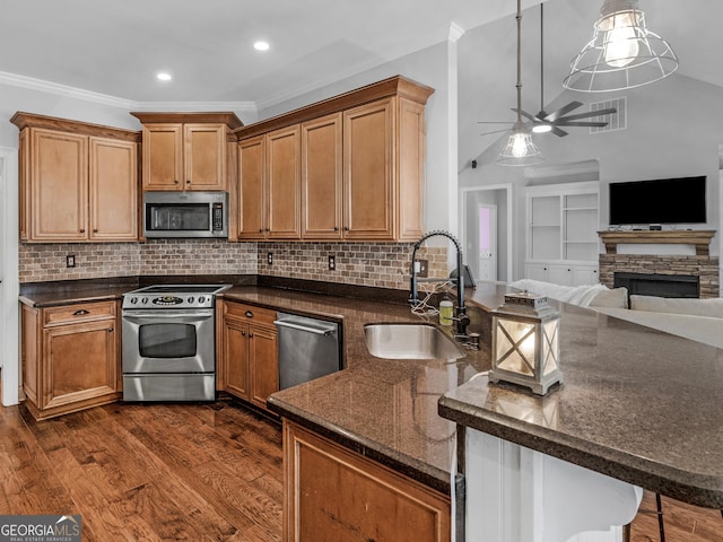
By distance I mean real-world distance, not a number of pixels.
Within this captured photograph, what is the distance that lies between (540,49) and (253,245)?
4.06 meters

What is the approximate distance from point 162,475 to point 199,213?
225cm

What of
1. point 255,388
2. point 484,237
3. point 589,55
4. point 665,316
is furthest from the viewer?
point 484,237

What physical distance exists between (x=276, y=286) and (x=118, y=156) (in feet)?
5.92

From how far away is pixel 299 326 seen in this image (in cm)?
291

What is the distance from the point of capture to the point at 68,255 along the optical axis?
3.95 meters

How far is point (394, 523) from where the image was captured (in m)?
1.02

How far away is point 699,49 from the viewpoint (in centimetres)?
505

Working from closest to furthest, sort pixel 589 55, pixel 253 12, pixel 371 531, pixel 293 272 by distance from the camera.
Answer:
pixel 371 531 < pixel 253 12 < pixel 293 272 < pixel 589 55

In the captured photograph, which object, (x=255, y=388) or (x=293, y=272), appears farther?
(x=293, y=272)

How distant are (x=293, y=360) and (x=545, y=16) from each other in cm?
418

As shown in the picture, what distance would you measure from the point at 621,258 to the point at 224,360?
6.16 m

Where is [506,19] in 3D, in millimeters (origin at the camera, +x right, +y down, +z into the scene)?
(1234, -2136, 3773)

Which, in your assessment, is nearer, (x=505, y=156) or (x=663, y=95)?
(x=505, y=156)

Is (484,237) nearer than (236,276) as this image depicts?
No

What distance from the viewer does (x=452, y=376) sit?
4.86 feet

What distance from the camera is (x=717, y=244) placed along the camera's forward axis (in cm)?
608

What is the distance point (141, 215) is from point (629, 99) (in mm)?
6984

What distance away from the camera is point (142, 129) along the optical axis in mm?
3982

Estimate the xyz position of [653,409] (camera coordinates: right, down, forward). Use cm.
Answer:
(47, 22, 72)

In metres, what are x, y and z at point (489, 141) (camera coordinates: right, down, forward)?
(1.98, -2.00, 6.86)

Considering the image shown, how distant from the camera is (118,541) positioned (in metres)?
1.98

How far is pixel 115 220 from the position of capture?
12.9 feet
